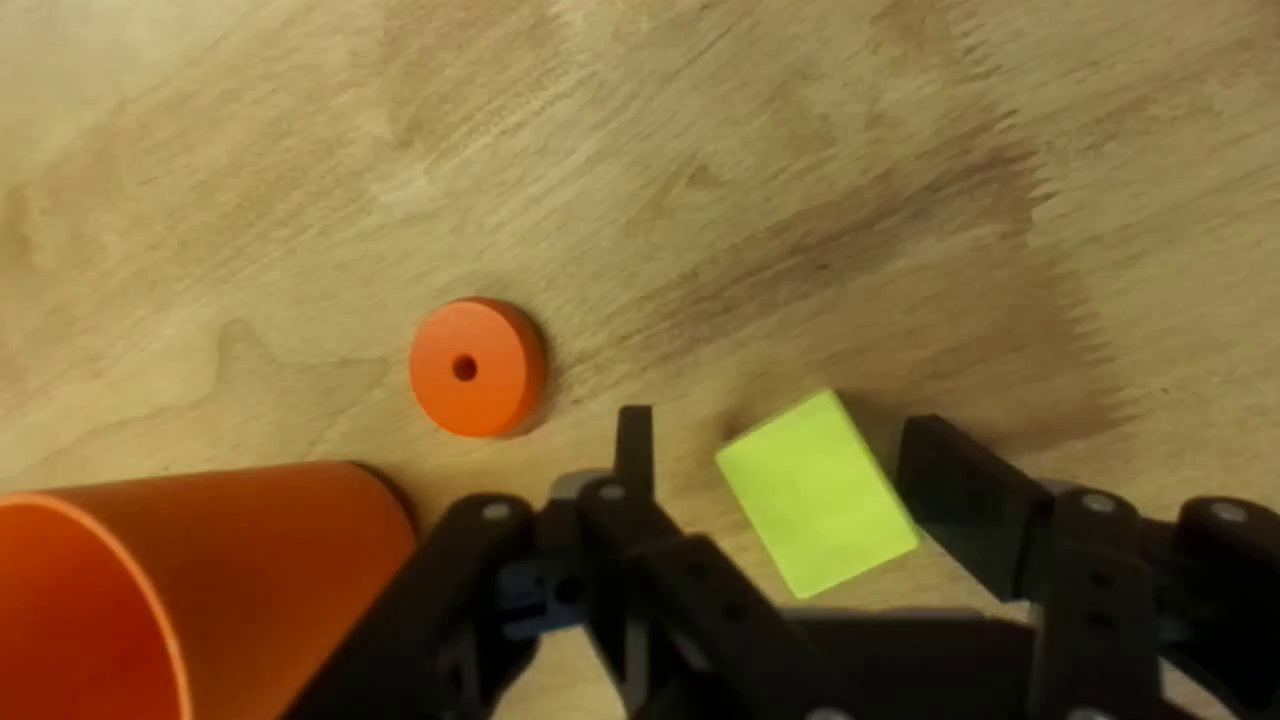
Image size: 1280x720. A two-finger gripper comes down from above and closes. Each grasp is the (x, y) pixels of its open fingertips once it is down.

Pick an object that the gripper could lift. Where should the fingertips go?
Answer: [[725, 529], [927, 423]]

